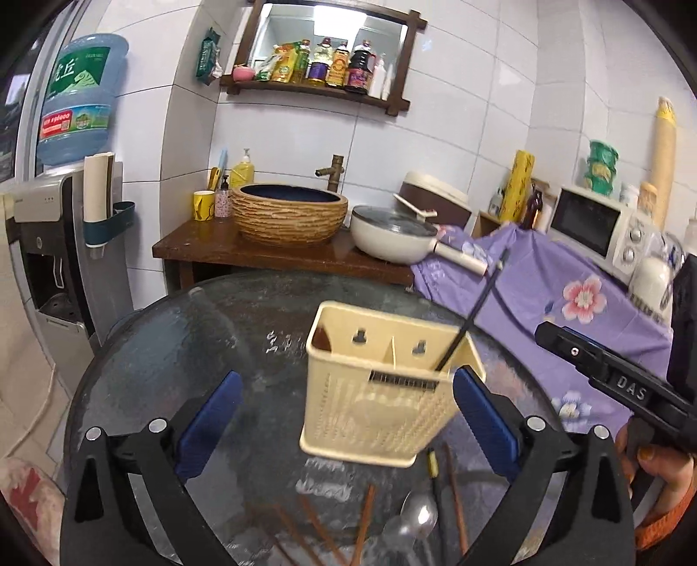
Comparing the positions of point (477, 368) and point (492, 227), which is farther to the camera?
point (492, 227)

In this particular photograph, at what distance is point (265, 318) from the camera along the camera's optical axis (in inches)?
18.08

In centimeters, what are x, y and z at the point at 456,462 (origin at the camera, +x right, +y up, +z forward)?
(13.6, -21.2, 26.5)

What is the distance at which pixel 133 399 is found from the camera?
0.238m

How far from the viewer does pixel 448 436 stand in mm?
303

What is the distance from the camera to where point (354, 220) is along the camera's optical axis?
31.05 inches

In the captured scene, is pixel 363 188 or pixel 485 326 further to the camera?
pixel 363 188

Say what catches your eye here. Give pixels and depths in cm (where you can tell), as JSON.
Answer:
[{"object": "glass worktop", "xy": [174, 348]}, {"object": "cream utensil basket", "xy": [375, 409], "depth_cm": 20.5}]

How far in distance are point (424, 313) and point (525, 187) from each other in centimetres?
89.1

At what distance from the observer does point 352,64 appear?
2.386 ft

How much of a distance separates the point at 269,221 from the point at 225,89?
0.712 m

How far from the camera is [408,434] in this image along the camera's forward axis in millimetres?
221

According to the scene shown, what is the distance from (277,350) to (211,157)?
3.152ft

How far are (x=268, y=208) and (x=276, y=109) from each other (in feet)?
1.836

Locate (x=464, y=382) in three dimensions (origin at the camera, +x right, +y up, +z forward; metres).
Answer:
(0.048, -0.037, 0.099)

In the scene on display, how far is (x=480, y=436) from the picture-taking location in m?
0.080

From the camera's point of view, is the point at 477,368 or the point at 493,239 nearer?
the point at 477,368

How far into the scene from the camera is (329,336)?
247 millimetres
